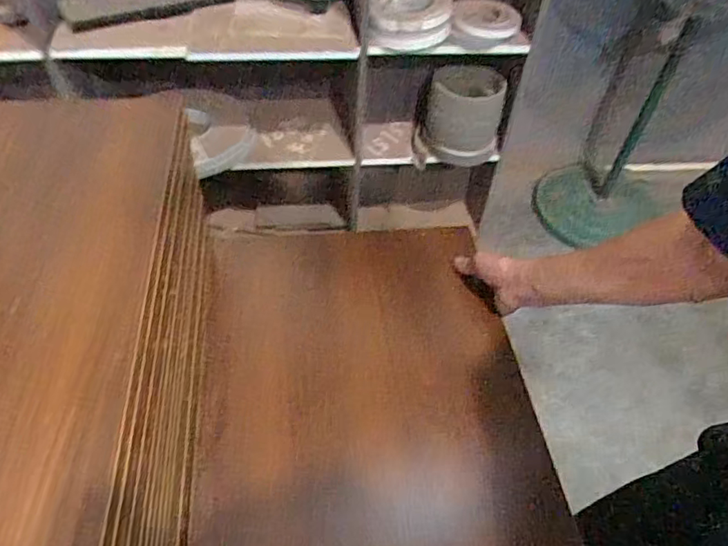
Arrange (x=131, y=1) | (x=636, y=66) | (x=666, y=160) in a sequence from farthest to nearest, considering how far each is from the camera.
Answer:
(x=666, y=160)
(x=636, y=66)
(x=131, y=1)

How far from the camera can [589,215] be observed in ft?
7.025

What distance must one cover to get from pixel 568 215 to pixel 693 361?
2.260 ft

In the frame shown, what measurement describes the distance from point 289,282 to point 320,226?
1109 millimetres

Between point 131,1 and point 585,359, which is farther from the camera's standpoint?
point 585,359

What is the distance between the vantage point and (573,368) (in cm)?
167.9

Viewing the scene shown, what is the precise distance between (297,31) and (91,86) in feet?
1.798

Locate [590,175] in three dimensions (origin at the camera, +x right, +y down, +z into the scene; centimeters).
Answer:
(88.5, -38.0, 218.4)

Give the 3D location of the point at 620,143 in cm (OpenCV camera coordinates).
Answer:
(102.4, -51.7, 222.8)

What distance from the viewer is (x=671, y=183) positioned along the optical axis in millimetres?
2413

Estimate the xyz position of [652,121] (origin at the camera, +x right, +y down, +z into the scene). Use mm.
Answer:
(1103, -577, 2135)

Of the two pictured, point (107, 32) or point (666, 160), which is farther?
point (666, 160)

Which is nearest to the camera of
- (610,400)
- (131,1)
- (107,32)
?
(107,32)

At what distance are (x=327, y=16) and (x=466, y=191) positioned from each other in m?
0.942

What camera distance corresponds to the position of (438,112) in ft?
5.311

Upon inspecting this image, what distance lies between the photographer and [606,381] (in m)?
1.661

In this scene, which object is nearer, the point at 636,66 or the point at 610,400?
the point at 610,400

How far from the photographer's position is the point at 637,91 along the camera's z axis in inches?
82.84

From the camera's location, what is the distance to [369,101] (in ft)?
6.177

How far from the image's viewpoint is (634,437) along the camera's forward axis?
1.542m

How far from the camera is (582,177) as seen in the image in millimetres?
2179

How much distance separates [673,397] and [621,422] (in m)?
0.188

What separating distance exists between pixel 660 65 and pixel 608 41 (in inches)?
10.60
